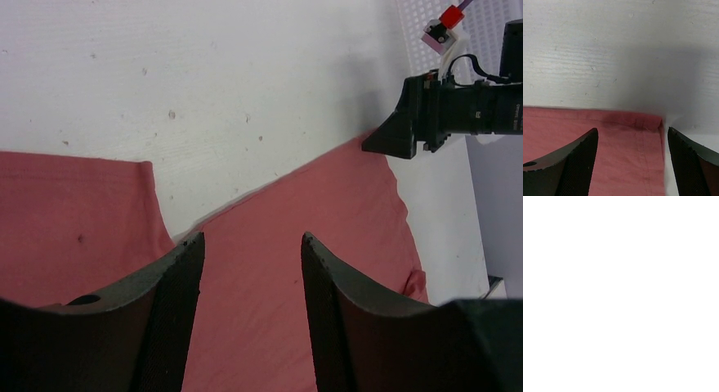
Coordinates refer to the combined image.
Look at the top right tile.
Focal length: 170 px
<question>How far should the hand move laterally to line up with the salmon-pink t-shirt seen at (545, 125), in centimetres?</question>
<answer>8.8 cm left</answer>
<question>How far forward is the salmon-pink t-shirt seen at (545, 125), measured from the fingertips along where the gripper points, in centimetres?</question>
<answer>around 1.1 cm</answer>
